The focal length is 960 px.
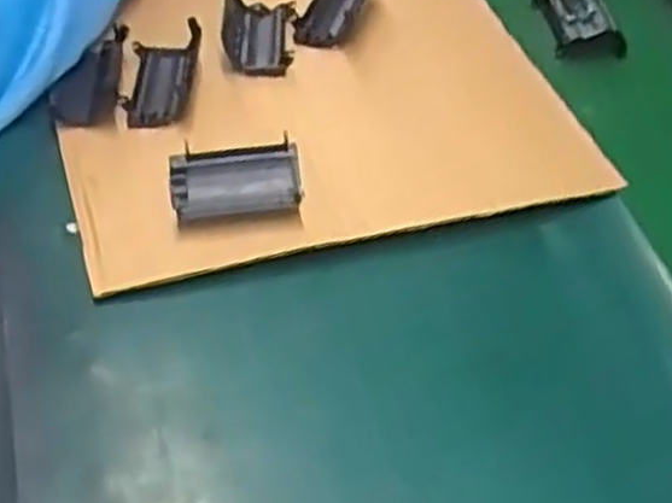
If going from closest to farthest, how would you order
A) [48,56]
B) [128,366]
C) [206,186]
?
1. [128,366]
2. [206,186]
3. [48,56]

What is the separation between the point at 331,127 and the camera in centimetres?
58.2

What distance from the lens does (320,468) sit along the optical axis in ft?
1.442

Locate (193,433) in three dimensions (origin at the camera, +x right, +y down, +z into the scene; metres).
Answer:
(-0.067, 0.086, 0.445)

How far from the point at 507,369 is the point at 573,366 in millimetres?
31

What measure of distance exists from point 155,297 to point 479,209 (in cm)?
18.3

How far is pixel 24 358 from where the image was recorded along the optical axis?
1.512 feet

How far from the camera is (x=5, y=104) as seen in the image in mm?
565

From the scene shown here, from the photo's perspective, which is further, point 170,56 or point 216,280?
point 170,56

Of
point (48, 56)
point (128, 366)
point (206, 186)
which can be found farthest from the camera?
point (48, 56)

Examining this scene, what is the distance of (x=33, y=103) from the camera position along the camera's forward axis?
574 mm

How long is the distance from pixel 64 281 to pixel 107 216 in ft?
0.161

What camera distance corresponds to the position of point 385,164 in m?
0.559

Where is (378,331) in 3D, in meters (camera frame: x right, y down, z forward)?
(0.020, 0.040, 0.491)

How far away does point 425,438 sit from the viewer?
0.460 m

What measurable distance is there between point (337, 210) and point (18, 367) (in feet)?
0.626

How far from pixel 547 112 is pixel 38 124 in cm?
29.9

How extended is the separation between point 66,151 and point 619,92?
36.3cm

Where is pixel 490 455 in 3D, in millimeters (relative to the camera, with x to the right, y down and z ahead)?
(70, 94, 457)

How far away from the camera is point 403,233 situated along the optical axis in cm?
53.0

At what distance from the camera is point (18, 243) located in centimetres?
51.3

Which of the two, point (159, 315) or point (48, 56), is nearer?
point (159, 315)

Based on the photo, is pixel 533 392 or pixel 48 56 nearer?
pixel 533 392
